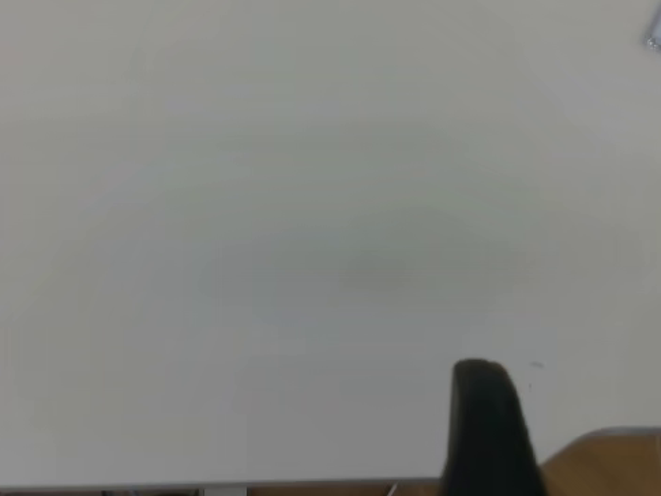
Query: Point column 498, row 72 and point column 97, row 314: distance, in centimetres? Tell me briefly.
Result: distance from point column 498, row 72 to point column 97, row 314 is roughly 29.5 cm
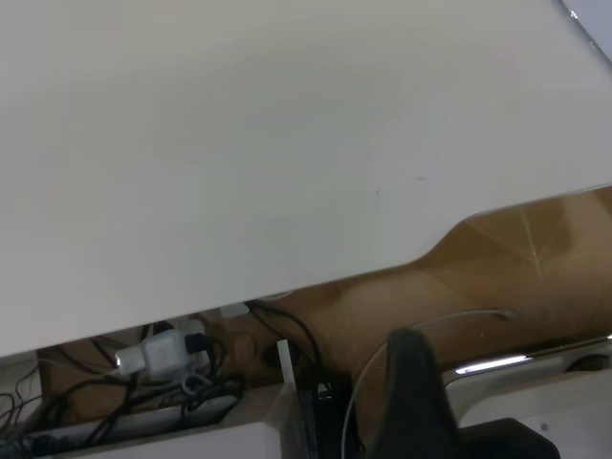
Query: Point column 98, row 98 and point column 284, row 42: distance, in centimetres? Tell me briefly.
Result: distance from point column 98, row 98 to point column 284, row 42 is roughly 14.7 cm
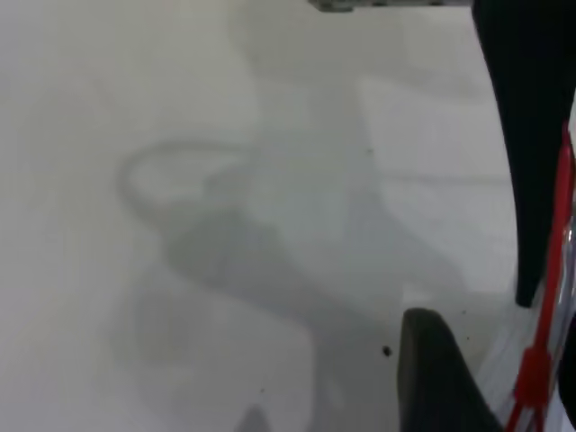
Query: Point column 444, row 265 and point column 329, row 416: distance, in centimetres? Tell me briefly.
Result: distance from point column 444, row 265 to point column 329, row 416 is roughly 9.6 cm
